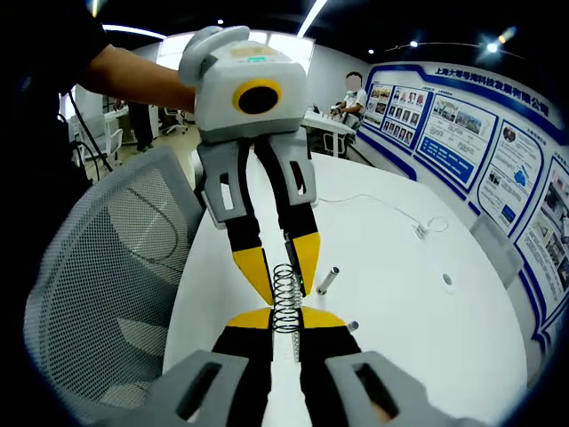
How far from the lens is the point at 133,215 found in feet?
0.734

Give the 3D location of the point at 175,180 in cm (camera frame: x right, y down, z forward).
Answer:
(-21.1, -7.5, 30.3)

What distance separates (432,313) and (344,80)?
4891mm

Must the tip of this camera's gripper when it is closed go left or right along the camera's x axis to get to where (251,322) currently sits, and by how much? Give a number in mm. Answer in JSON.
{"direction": "left", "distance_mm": 22}

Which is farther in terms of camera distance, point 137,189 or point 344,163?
point 344,163

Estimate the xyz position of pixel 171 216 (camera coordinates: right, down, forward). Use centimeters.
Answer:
(-21.9, -0.7, 30.5)

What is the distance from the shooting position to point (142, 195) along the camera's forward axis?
23.9 centimetres

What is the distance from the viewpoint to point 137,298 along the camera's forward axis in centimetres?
20.9

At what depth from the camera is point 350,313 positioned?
256mm

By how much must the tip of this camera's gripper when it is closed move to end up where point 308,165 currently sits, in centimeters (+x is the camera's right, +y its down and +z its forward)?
(1.2, -10.2, 1.0)

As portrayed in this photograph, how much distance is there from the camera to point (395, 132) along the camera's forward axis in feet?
8.925

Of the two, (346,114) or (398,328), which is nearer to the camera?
(398,328)

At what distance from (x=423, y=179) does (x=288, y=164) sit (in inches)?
112.71

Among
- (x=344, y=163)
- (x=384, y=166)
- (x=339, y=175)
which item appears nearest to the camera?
(x=339, y=175)

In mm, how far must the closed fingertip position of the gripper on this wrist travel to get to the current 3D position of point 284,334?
126

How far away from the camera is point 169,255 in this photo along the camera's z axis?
0.291m

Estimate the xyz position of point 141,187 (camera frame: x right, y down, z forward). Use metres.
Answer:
(-0.237, -0.054, 0.235)

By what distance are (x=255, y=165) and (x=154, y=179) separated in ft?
1.215

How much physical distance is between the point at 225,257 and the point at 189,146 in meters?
3.043

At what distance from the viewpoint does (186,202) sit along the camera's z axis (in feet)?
1.097

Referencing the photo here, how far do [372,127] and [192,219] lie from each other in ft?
13.785

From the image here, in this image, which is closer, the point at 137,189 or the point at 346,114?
the point at 137,189

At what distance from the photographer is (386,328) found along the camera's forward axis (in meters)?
0.238

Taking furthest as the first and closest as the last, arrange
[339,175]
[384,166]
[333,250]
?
[384,166] > [339,175] > [333,250]

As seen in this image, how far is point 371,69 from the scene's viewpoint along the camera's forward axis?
3183 millimetres

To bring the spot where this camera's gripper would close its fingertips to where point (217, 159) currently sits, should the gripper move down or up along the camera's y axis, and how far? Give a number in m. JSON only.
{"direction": "up", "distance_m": 0.105}

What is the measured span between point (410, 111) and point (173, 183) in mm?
3433
